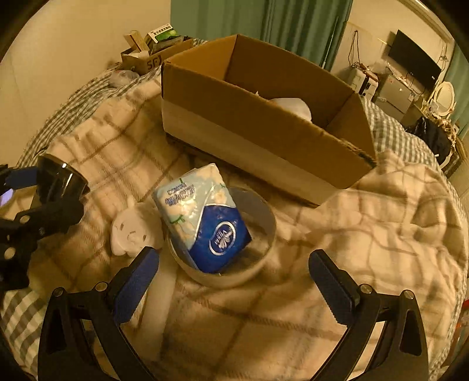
**Question:** In cm, what is the displacement from the camera's optical center to the tissue pack? Use the axes x forward, y left, z up.
**Answer:** 12.0, 2.2, -1.2

